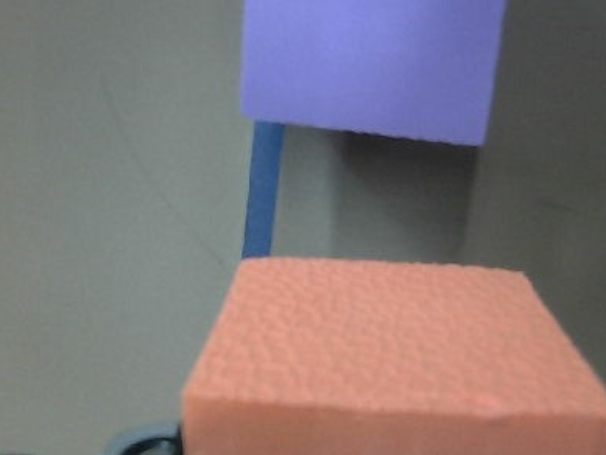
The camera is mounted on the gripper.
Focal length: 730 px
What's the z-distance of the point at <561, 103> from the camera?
22.5 cm
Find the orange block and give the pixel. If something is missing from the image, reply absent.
<401, 418>
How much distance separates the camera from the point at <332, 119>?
17.3 cm
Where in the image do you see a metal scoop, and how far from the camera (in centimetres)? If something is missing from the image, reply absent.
absent
